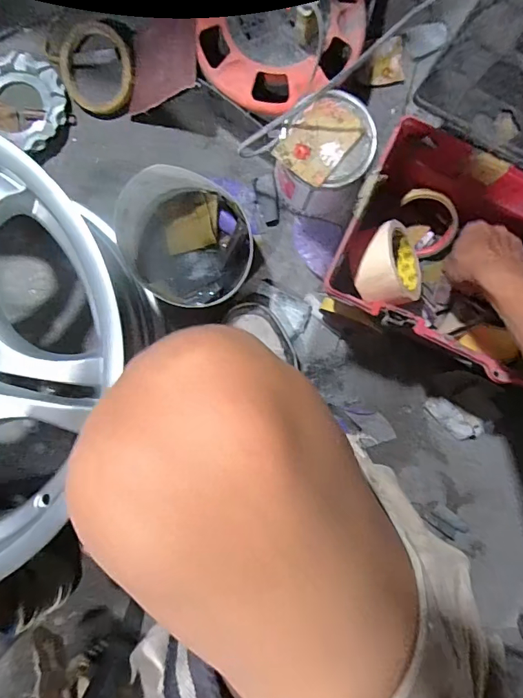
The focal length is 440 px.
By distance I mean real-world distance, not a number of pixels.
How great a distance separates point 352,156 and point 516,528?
580 millimetres

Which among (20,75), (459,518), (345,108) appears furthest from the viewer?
(459,518)

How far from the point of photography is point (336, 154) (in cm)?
47.1

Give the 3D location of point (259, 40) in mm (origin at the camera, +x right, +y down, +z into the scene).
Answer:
(-3, -352, 506)

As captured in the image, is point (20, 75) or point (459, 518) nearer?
point (20, 75)

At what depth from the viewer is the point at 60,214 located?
1.338ft

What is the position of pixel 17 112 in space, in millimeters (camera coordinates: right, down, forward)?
(-329, -318, 597)

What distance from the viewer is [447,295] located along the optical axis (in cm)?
60.5

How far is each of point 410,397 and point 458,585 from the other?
12.65 inches

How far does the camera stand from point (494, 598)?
2.126ft

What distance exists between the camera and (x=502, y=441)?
2.092ft

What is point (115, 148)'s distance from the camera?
1.961 feet

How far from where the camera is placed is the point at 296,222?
1.981ft

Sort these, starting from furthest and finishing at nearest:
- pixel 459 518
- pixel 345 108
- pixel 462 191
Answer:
pixel 459 518 → pixel 462 191 → pixel 345 108

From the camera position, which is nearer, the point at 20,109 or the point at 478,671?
the point at 478,671

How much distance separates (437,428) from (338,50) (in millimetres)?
500

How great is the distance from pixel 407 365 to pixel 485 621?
1.266 feet

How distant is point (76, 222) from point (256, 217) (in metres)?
0.263

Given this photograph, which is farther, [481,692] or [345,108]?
[345,108]

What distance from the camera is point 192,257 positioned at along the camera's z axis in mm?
575

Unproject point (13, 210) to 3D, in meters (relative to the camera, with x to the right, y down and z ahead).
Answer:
(-0.242, -0.135, 0.433)

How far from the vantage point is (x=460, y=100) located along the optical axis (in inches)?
17.10

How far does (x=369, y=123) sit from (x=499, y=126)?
0.126 meters
